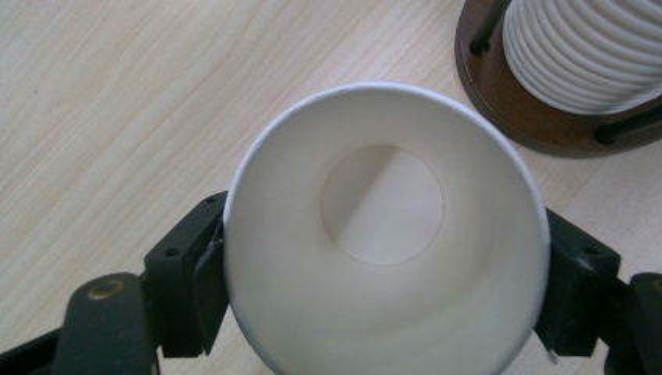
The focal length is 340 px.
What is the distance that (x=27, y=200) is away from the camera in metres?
0.175

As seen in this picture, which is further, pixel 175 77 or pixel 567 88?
pixel 175 77

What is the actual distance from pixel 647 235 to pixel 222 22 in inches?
8.79

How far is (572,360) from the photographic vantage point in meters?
0.140

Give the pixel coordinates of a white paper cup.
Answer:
(383, 313)

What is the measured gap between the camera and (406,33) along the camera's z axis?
0.166 meters

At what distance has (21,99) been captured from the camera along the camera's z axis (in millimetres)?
183

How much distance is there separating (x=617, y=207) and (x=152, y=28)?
243 millimetres

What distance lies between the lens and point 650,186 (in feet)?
0.483

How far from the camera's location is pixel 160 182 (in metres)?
0.169

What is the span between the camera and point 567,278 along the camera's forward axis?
0.214ft

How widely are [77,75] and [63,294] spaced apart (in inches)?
4.51

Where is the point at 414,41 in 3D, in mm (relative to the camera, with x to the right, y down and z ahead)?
(41, -72, 165)

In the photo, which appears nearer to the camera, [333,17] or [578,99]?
[578,99]

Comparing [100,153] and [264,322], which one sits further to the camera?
[100,153]

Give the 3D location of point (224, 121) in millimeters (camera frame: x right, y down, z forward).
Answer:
(-54, -33, 170)

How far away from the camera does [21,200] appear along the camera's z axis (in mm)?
175

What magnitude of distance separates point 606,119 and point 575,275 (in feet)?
0.373
